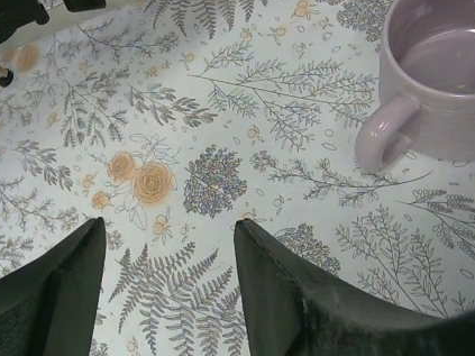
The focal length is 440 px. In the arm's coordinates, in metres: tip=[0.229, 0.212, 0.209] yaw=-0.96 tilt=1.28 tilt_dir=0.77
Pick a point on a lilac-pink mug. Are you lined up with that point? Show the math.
Lilac-pink mug: at (454, 40)
Where the gripper would land, going straight down: (304, 287)
Gap right in the picture ≈ 0.125 m
Gap up in the picture ≈ 0.165 m
Picture right, in the arm's axes = (cos(yaw), sin(yaw)) = (cos(-0.96), sin(-0.96)) = (0.574, -0.819)
Picture up, in the arm's axes = (-sin(yaw), cos(yaw)) = (0.819, 0.574)
Move = gap right × picture right + gap up × picture up = 0.125 × (0.574, -0.819) + 0.165 × (0.819, 0.574) = (0.207, -0.008) m
Goal = tip + move = (0.229, 0.212) + (0.207, -0.008) = (0.436, 0.204) m
Distance to move = √(0.207² + (-0.008)²) = 0.207 m
Lined up (within 0.02 m)? 0.207 ≥ 0.02, so no
